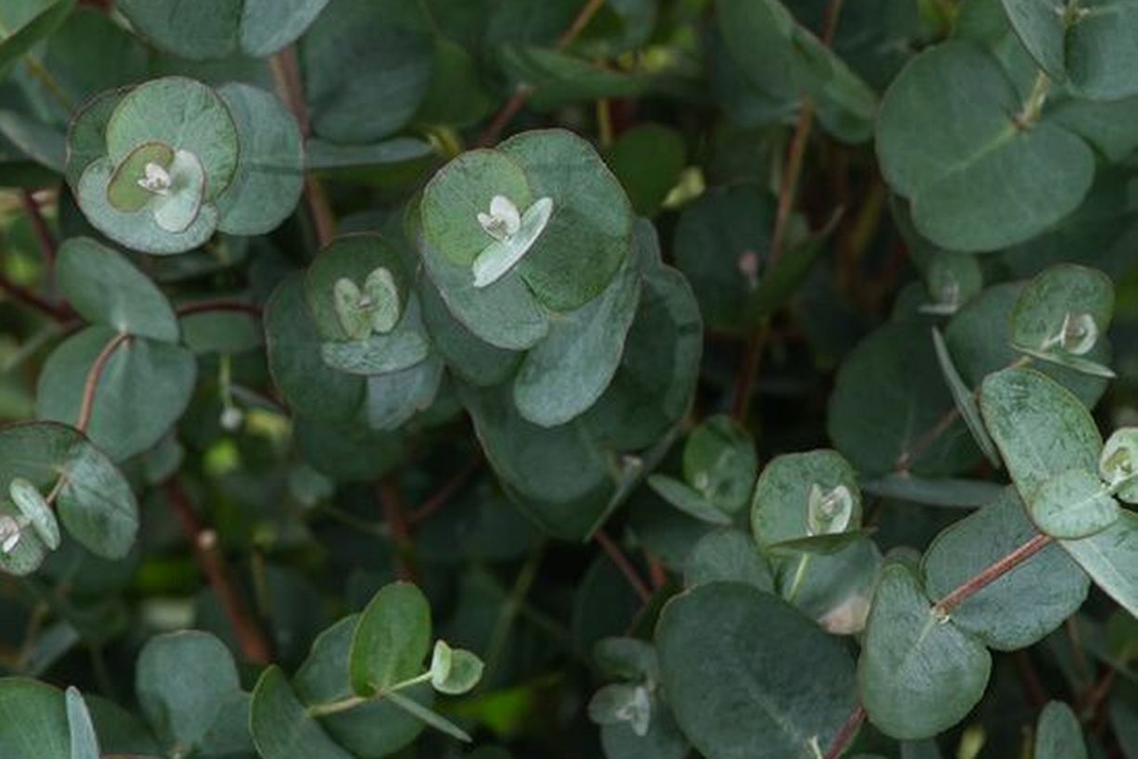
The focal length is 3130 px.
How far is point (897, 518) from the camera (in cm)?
68.6
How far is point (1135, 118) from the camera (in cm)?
62.9
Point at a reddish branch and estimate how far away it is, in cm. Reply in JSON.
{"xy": [305, 123], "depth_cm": 64.9}
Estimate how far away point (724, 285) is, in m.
0.685
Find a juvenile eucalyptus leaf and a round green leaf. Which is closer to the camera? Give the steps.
Juvenile eucalyptus leaf: at (916, 662), depth: about 56.0 cm
Round green leaf: at (974, 152), depth: about 64.0 cm
Compare the depths: 56.0 < 64.0
Closer: juvenile eucalyptus leaf
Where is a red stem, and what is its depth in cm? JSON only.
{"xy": [218, 575], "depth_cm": 73.0}
